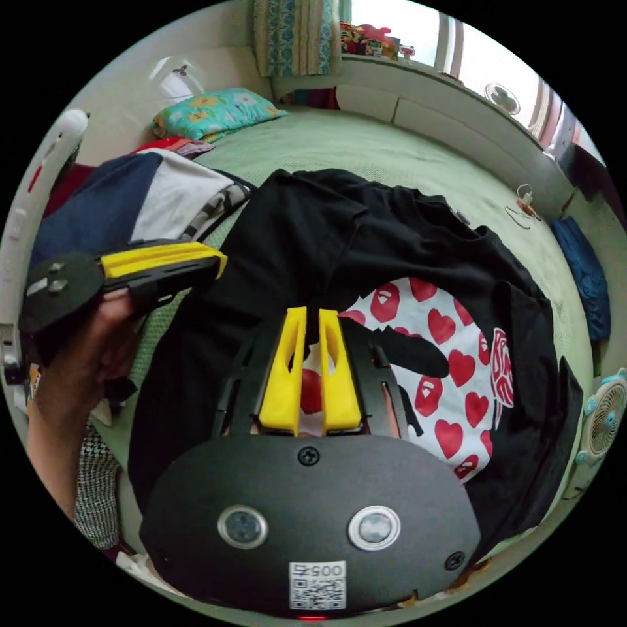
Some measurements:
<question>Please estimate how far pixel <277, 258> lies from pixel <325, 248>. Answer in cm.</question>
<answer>Approximately 4.9 cm.</answer>
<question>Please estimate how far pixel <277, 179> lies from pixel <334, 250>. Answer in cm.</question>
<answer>Approximately 14.5 cm.</answer>
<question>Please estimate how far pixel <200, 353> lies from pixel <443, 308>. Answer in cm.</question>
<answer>Approximately 24.1 cm.</answer>
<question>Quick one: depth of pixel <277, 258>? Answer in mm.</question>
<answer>Estimated at 168 mm.</answer>
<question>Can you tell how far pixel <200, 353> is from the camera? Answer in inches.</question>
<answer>It's 5.5 in away.</answer>
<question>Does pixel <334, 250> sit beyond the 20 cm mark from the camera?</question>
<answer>No</answer>
